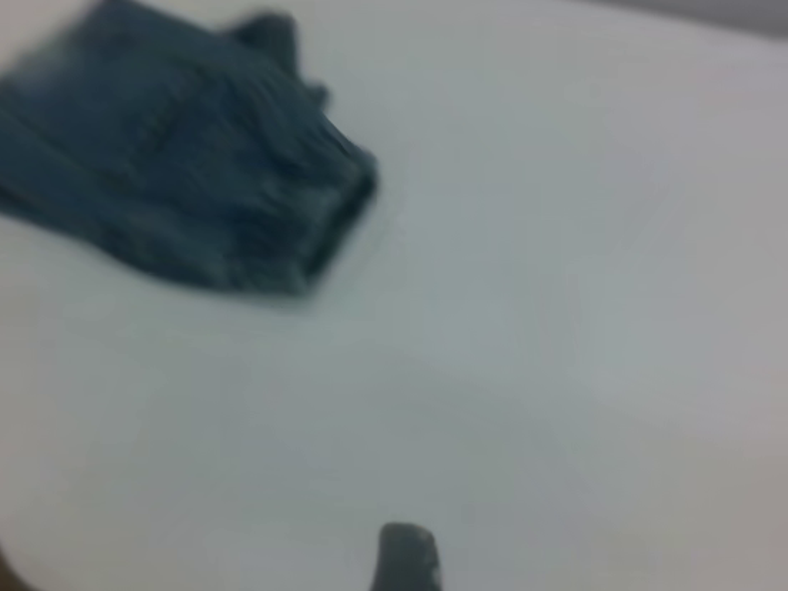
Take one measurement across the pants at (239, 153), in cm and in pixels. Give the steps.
Actual span: about 26.9 cm
Edges: (13, 67), (366, 202)
Span in pixels = sqrt((366 - 13)^2 + (202 - 67)^2) = 378 px
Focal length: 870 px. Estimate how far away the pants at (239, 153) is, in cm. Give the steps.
Depth = focal length * actual span / span in pixels = 870 * 26.9 / 378 = 61.9 cm
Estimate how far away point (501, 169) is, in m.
0.620
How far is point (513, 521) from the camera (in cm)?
45.8
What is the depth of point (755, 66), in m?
0.683
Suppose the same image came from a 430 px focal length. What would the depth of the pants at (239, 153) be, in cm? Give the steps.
Depth = focal length * actual span / span in pixels = 430 * 26.9 / 378 = 30.6 cm
